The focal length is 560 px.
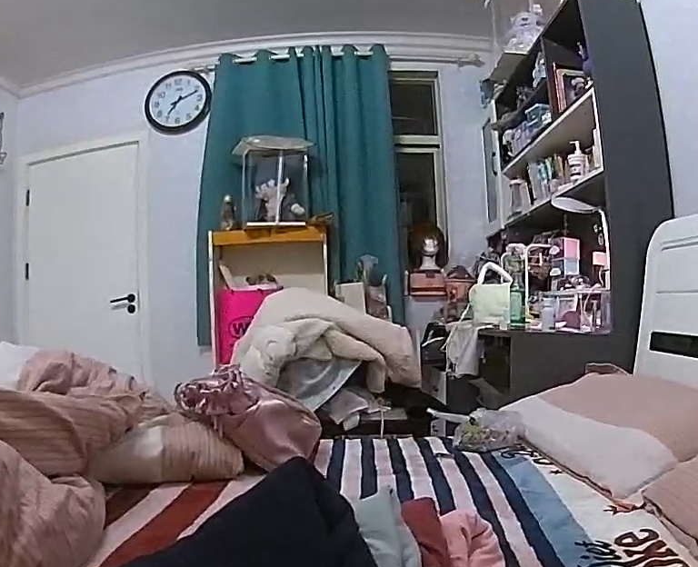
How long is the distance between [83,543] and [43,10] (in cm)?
299.8

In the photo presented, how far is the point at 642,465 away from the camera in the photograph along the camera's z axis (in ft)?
2.910

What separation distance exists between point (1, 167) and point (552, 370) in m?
3.422

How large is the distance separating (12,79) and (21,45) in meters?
0.469

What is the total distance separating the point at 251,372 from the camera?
75.25 inches

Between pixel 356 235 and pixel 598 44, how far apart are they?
1.772 metres

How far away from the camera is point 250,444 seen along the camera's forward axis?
1.085 metres

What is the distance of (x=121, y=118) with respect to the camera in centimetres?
330.0

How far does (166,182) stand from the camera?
10.724ft

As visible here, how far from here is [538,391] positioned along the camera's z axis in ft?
5.219

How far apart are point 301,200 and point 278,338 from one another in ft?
4.366

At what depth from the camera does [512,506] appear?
35.06 inches

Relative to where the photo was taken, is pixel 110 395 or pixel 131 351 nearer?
pixel 110 395

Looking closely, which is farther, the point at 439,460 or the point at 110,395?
the point at 439,460

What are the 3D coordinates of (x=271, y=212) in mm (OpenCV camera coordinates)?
(-415, -398, 3024)

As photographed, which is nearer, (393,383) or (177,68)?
(393,383)

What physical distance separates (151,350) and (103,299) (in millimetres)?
458

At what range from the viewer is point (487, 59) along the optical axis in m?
3.299

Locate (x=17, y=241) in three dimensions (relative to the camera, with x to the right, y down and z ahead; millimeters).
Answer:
(-2157, -403, 3248)

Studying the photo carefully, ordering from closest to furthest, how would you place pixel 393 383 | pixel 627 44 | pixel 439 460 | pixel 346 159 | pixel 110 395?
pixel 110 395
pixel 439 460
pixel 627 44
pixel 393 383
pixel 346 159

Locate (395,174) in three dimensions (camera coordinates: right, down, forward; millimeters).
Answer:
(265, -632, 3174)

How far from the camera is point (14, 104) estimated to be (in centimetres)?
324.4

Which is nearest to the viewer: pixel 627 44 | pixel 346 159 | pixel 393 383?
pixel 627 44
